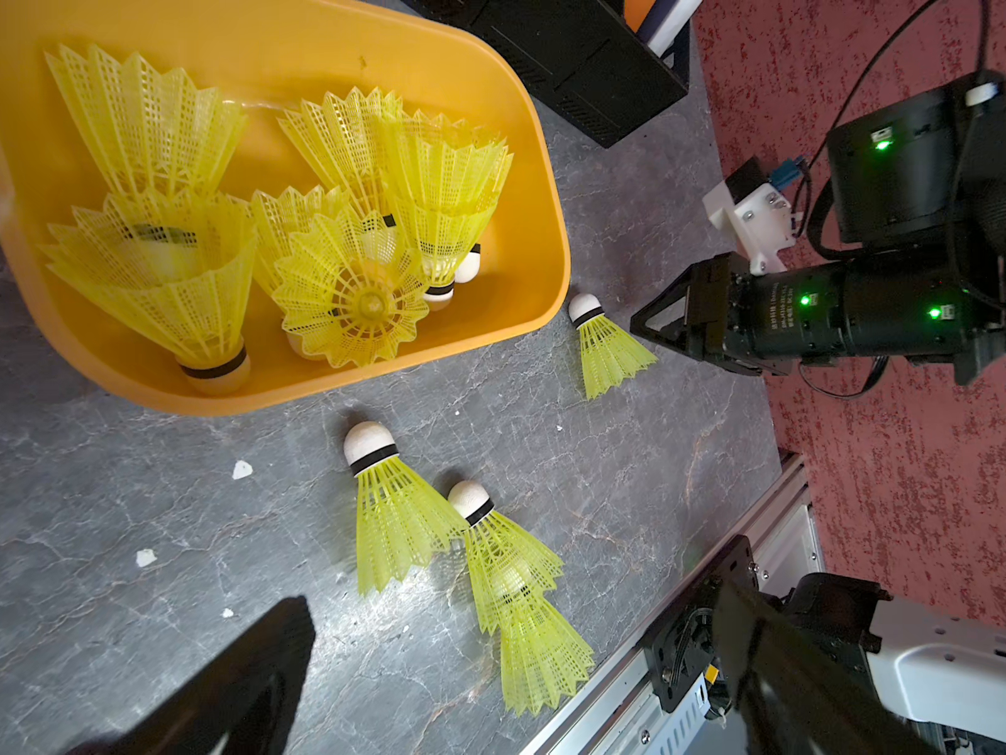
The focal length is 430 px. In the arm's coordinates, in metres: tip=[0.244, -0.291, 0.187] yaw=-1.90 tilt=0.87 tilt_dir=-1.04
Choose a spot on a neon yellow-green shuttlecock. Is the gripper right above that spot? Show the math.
Neon yellow-green shuttlecock: at (162, 132)
Spot straight below the gripper: (317, 514)
Offset right in the image ≈ -0.078 m
Offset up in the image ≈ 0.151 m
Image right, in the arm's axes = (cos(yaw), sin(yaw)) = (cos(-1.90), sin(-1.90)) = (-0.323, -0.946)
Image up, in the arm's axes = (-sin(yaw), cos(yaw)) = (0.946, -0.323)
Move = offset right * image right + offset up * image up = -0.078 * (-0.323, -0.946) + 0.151 * (0.946, -0.323) = (0.168, 0.025) m
Target = tip + move = (0.244, -0.291) + (0.168, 0.025) = (0.412, -0.266) m
Distance to move = sqrt(0.168^2 + 0.025^2) = 0.170 m
Lined up (within 0.02 m)? 0.170 >= 0.02, so no
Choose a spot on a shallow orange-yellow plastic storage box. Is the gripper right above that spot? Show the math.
Shallow orange-yellow plastic storage box: at (275, 51)
Spot straight below the gripper: (317, 514)
Offset right in the image ≈ -0.041 m
Offset up in the image ≈ 0.213 m
Image right, in the arm's axes = (cos(yaw), sin(yaw)) = (cos(-1.90), sin(-1.90)) = (-0.323, -0.946)
Image up, in the arm's axes = (-sin(yaw), cos(yaw)) = (0.946, -0.323)
Move = offset right * image right + offset up * image up = -0.041 * (-0.323, -0.946) + 0.213 * (0.946, -0.323) = (0.215, -0.030) m
Target = tip + move = (0.244, -0.291) + (0.215, -0.030) = (0.459, -0.321) m
Distance to move = sqrt(0.215^2 + (-0.030)^2) = 0.217 m
Lined up (within 0.02 m)? 0.217 >= 0.02, so no
